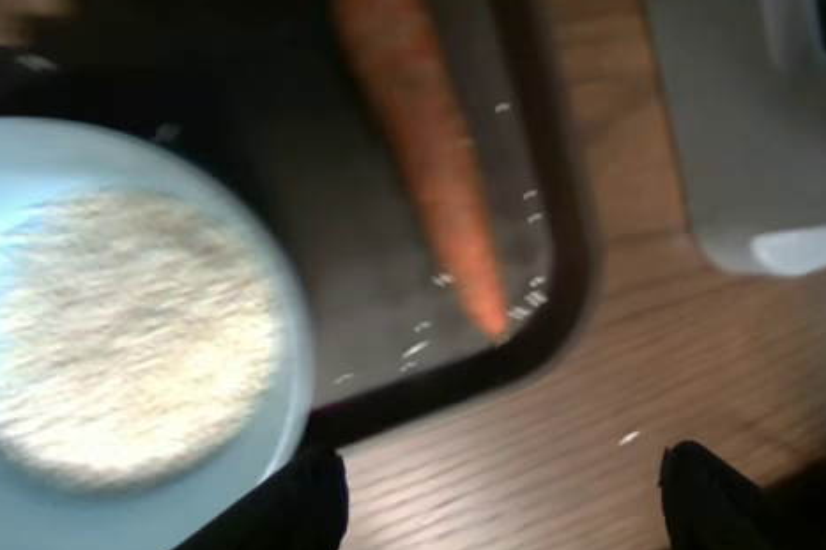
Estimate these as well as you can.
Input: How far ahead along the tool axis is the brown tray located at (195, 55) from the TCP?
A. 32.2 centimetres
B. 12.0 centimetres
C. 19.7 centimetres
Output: B
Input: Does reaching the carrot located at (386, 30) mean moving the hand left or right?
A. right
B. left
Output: B
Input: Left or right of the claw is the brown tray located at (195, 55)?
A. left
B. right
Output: A
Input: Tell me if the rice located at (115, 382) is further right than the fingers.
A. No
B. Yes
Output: A
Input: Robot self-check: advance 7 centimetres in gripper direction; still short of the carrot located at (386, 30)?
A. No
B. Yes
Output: B
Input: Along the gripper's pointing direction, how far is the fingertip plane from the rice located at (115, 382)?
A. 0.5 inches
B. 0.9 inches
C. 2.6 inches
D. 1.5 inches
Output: C
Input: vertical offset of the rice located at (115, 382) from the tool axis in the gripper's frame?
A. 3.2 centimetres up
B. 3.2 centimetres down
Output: B
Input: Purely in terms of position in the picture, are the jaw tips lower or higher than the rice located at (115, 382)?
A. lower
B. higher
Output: A
